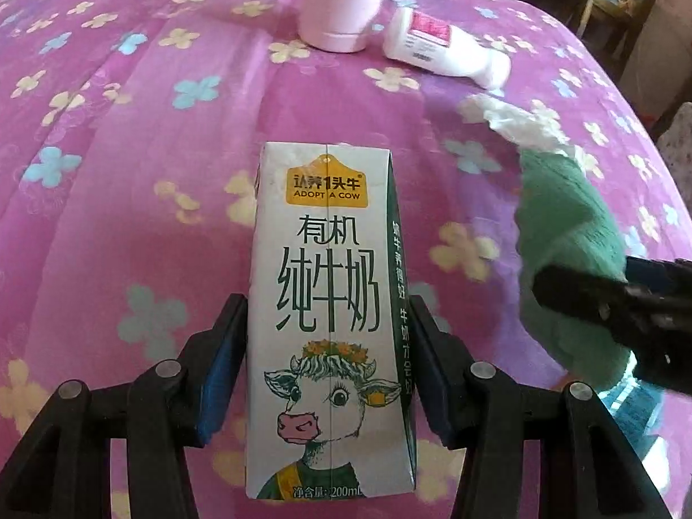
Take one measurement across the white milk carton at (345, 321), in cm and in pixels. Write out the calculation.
True size: about 4.5 cm
Opposite edges: (248, 320), (407, 322)
Apparent size = sqrt((407 - 248)^2 + (322 - 320)^2) = 159 px
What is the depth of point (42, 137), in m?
0.190
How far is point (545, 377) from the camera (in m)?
0.153
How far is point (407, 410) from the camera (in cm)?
8.4
